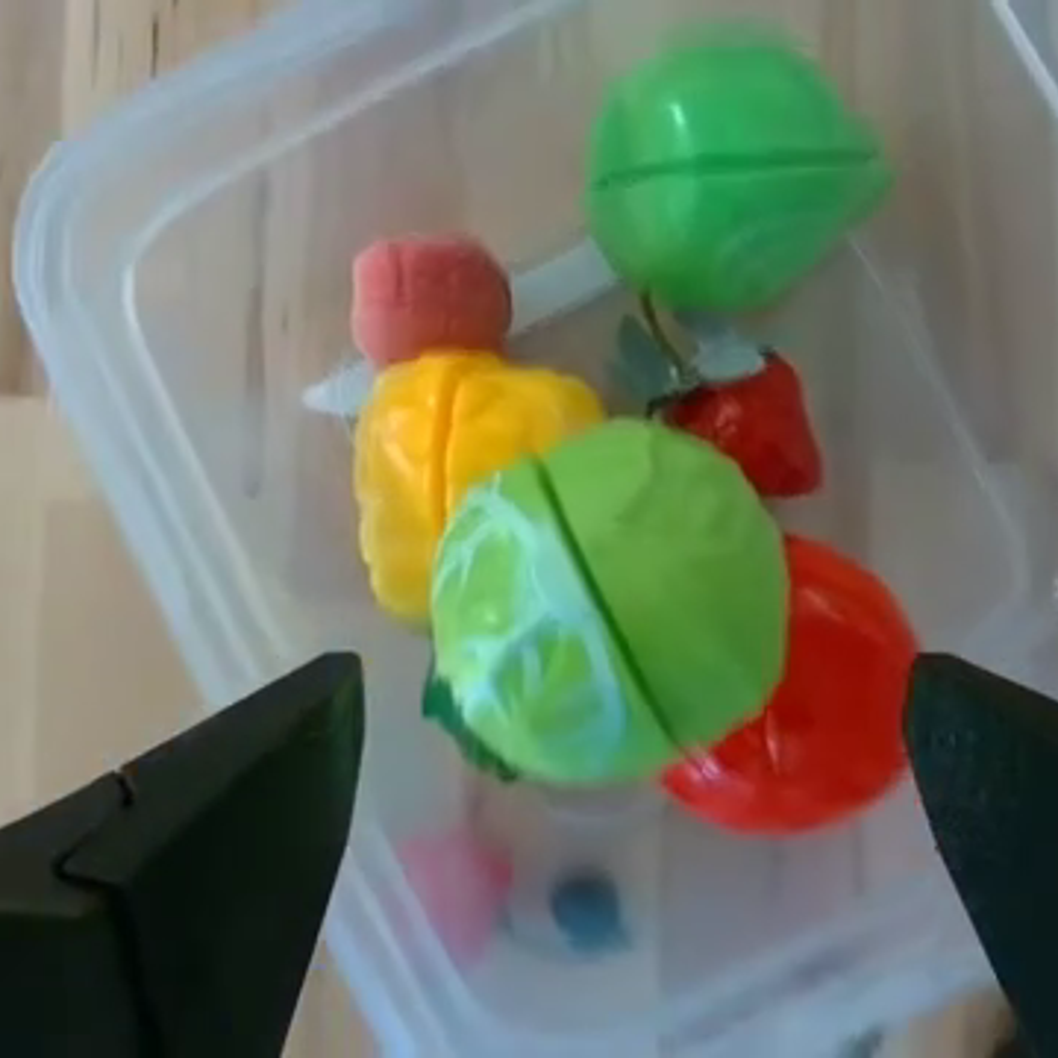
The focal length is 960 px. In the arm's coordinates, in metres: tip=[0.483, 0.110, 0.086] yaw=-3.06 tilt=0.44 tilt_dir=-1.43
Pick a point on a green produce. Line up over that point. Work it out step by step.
Green produce: pixel (606, 601)
Where the gripper would land: (650, 697)
Offset right in the image ≈ -0.006 m
Offset up in the image ≈ 0.012 m
Image right, in the arm's axes = (cos(yaw), sin(yaw)) = (cos(-3.06), sin(-3.06)) = (-0.997, -0.082)
Image up, in the arm's axes = (-sin(yaw), cos(yaw)) = (0.082, -0.997)
Move = offset right * image right + offset up * image up = -0.006 * (-0.997, -0.082) + 0.012 * (0.082, -0.997) = (0.007, -0.011) m
Target = tip + move = (0.483, 0.110) + (0.007, -0.011) = (0.490, 0.099) m
Distance to move = sqrt(0.007^2 + (-0.011)^2) = 0.013 m
Lined up already (within 0.02 m)? 0.013 < 0.02, so yes
